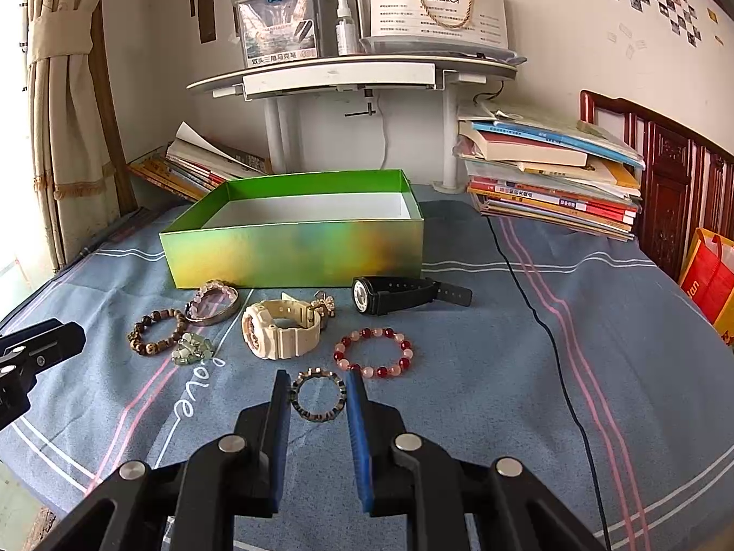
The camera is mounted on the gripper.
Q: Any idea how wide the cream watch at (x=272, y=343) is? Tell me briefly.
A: Somewhere near 2.5 inches.
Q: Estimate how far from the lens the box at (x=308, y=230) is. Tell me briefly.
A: Maybe 12.1 inches.
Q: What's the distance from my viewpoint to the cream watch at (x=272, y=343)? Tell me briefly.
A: 9.6 inches or so.
